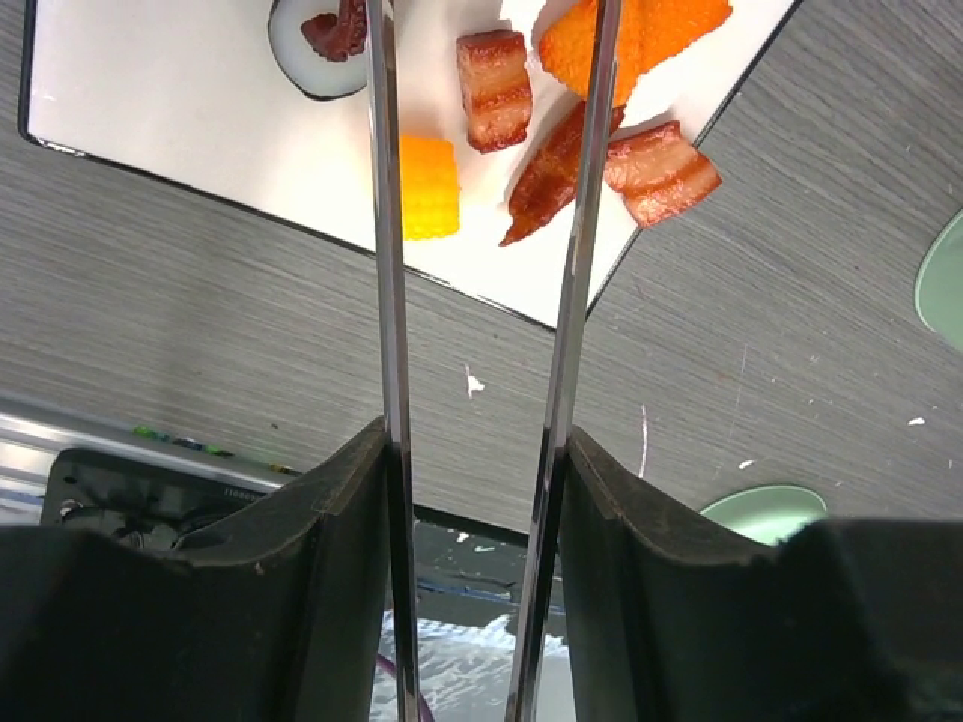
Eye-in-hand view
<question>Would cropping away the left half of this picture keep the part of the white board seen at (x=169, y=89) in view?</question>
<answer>No.</answer>
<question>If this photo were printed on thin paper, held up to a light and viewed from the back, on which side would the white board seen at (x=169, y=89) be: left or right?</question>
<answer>Right.</answer>
